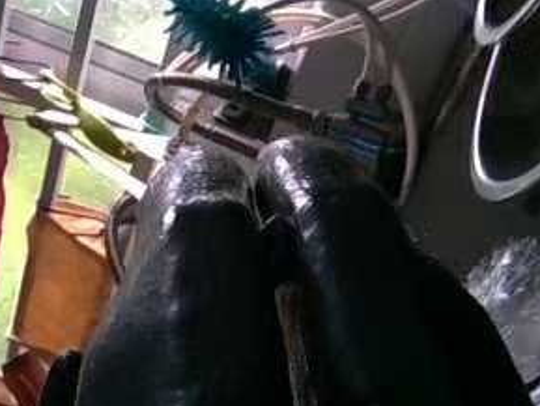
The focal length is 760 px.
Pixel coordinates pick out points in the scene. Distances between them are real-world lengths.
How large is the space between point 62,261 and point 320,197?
84.4 centimetres

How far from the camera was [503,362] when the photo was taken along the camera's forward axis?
68 millimetres

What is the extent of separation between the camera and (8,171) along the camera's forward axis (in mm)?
894

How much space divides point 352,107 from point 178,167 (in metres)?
0.443

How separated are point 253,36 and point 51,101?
0.323 metres

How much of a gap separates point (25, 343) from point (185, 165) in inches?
37.13

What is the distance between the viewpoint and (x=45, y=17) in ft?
2.706

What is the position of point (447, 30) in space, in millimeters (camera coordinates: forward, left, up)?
(659, -149, 147)

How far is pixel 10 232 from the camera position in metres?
0.952

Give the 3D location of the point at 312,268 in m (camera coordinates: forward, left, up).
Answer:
(0.070, -0.004, -0.006)

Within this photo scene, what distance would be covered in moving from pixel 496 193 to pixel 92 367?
7.75 inches

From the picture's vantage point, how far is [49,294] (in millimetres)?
908

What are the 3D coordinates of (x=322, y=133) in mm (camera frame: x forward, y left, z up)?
(527, -34, 48)

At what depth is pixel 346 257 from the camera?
0.070 meters

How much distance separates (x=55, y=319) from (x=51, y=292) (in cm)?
4.0

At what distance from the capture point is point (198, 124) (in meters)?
0.736

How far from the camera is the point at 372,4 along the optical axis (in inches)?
26.22

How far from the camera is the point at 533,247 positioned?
233 mm
